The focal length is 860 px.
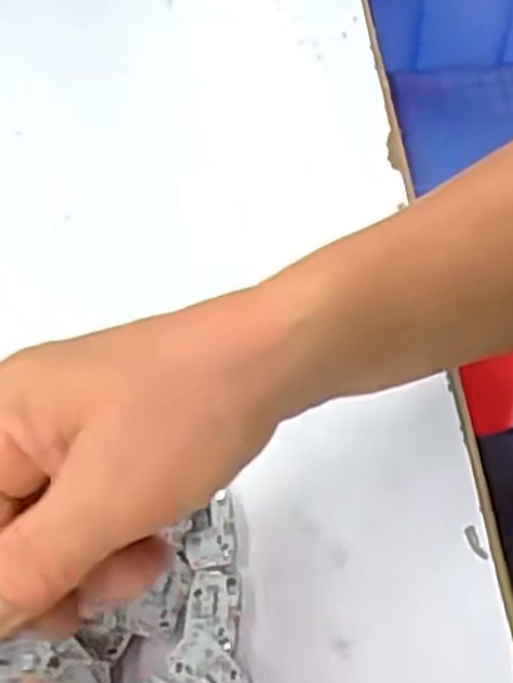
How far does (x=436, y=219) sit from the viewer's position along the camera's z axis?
0.957ft

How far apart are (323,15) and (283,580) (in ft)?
1.05

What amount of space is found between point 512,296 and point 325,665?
147mm

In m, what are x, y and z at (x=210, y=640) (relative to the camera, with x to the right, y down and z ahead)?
(-0.015, 0.104, 0.318)

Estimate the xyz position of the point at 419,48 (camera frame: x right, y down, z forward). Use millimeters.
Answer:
(160, -289, 815)

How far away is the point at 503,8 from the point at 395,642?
0.68 meters

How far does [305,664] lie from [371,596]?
0.03 meters

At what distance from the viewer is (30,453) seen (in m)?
0.23

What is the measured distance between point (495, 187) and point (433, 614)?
0.16 m

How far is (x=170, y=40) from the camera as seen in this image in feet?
1.60

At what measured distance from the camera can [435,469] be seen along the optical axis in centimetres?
34.8

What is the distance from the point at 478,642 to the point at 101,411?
175 millimetres

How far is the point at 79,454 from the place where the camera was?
8.86 inches

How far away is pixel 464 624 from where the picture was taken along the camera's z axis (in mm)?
320

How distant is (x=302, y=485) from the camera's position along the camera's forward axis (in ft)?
1.13

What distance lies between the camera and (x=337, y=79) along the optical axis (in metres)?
0.47

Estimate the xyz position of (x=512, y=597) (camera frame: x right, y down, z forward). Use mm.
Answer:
(95, 94, 323)

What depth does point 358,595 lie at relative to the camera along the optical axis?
327mm
